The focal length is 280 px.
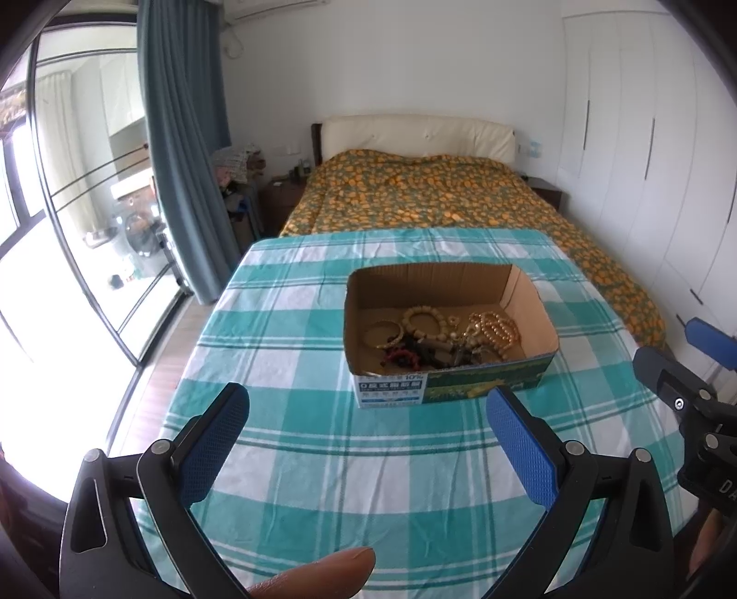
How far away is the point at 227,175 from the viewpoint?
1.835 m

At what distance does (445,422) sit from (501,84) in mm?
2721

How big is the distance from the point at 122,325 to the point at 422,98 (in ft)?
8.975

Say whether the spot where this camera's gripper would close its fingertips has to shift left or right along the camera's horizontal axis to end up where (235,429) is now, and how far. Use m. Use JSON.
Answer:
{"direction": "left", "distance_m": 0.050}

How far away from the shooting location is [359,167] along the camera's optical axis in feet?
6.237

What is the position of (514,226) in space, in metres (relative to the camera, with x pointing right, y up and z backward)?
(0.825, 0.442, -1.388)

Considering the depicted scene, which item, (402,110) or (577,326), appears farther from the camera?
(402,110)

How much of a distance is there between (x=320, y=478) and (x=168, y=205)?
1713 mm

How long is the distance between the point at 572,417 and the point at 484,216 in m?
1.415

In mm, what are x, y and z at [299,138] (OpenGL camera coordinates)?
(-577, 1440, -2115)

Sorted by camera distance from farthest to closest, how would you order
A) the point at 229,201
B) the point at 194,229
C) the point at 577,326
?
the point at 229,201 → the point at 194,229 → the point at 577,326

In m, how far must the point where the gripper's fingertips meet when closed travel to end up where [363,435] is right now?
0.247

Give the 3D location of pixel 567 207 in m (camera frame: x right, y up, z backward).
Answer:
(1.986, 0.965, -2.172)

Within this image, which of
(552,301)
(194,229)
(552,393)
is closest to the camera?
(552,393)

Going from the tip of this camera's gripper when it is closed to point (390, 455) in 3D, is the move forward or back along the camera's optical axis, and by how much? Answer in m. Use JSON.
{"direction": "forward", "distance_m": 0.186}

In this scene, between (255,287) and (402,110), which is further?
(402,110)

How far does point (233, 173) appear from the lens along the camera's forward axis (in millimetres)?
1880

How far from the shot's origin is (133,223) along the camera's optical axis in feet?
5.531

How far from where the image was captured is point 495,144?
77.31 inches

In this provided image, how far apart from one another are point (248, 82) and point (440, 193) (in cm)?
190.4

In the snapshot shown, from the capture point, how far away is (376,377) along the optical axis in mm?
319

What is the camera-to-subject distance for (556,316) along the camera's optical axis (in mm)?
470

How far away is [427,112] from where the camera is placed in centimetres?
194.8

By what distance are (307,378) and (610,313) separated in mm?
626

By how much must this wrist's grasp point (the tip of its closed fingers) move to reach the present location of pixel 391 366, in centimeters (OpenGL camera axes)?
(3.8, -5.5, -28.2)

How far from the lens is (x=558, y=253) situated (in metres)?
0.642

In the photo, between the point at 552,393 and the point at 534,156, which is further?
the point at 534,156
